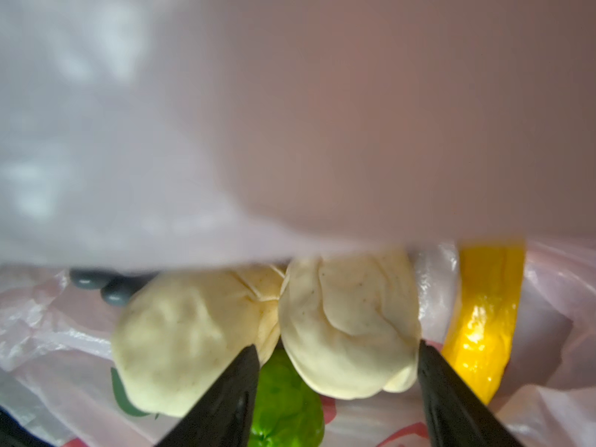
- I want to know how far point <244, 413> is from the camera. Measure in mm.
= 86
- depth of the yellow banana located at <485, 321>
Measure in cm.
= 10
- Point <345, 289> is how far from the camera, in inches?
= 4
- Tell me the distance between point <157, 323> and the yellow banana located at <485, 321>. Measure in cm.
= 13
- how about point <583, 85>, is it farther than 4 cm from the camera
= yep
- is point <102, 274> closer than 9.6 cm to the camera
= nope
